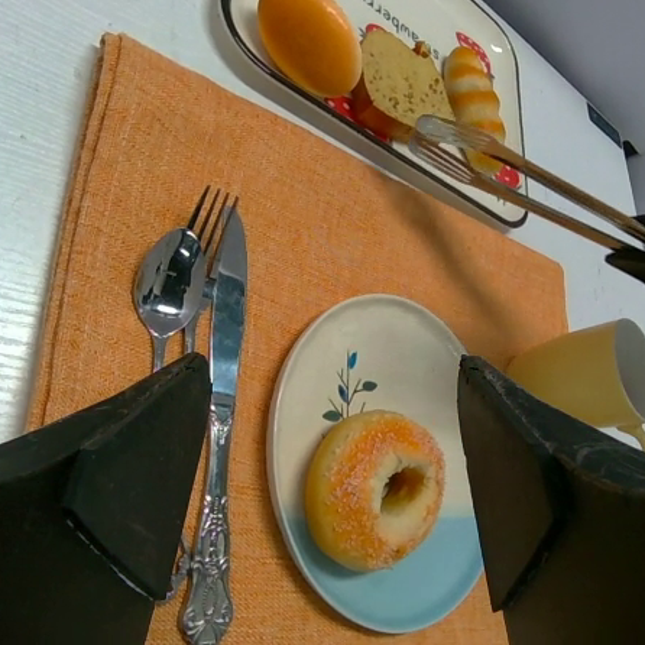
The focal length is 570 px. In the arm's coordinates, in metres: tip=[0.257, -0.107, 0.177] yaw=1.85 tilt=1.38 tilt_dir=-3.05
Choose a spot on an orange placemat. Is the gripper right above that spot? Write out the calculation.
Orange placemat: pixel (339, 232)
Going straight down, the gripper lands at: (102, 441)
Offset right in the picture: about 0.126 m
Offset up in the picture: about 0.155 m
Picture right, in the arm's axes = (cos(yaw), sin(yaw)) = (cos(1.85), sin(1.85)) = (-0.276, 0.961)
Picture up, in the arm's axes = (-sin(yaw), cos(yaw)) = (-0.961, -0.276)
Move = offset right * picture right + offset up * picture up = 0.126 * (-0.276, 0.961) + 0.155 * (-0.961, -0.276) = (-0.184, 0.078) m
New position = tip + move = (0.257, -0.107) + (-0.184, 0.078) = (0.073, -0.029) m
Distance to move = sqrt((-0.184)^2 + 0.078^2) = 0.200 m
Lined up (within 0.02 m)? 0.200 >= 0.02, so no
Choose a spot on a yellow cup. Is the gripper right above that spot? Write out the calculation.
Yellow cup: pixel (596, 373)
Going straight down, the gripper lands at: (102, 441)
Offset right in the picture: about 0.310 m
Offset up in the picture: about 0.077 m
Picture right, in the arm's axes = (cos(yaw), sin(yaw)) = (cos(1.85), sin(1.85)) = (-0.276, 0.961)
Picture up, in the arm's axes = (-sin(yaw), cos(yaw)) = (-0.961, -0.276)
Move = offset right * picture right + offset up * picture up = 0.310 * (-0.276, 0.961) + 0.077 * (-0.961, -0.276) = (-0.160, 0.277) m
New position = tip + move = (0.257, -0.107) + (-0.160, 0.277) = (0.097, 0.170) m
Distance to move = sqrt((-0.160)^2 + 0.277^2) = 0.320 m
Lined up (within 0.02 m)? 0.320 >= 0.02, so no
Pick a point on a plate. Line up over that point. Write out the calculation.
Plate: pixel (399, 355)
Going straight down, the gripper lands at: (102, 441)
Offset right in the picture: about 0.182 m
Offset up in the picture: about 0.081 m
Picture right, in the arm's axes = (cos(yaw), sin(yaw)) = (cos(1.85), sin(1.85)) = (-0.276, 0.961)
Picture up, in the arm's axes = (-sin(yaw), cos(yaw)) = (-0.961, -0.276)
Move = offset right * picture right + offset up * picture up = 0.182 * (-0.276, 0.961) + 0.081 * (-0.961, -0.276) = (-0.128, 0.153) m
New position = tip + move = (0.257, -0.107) + (-0.128, 0.153) = (0.129, 0.046) m
Distance to move = sqrt((-0.128)^2 + 0.153^2) = 0.199 m
Lined up before the move (within 0.02 m)? 0.199 >= 0.02, so no
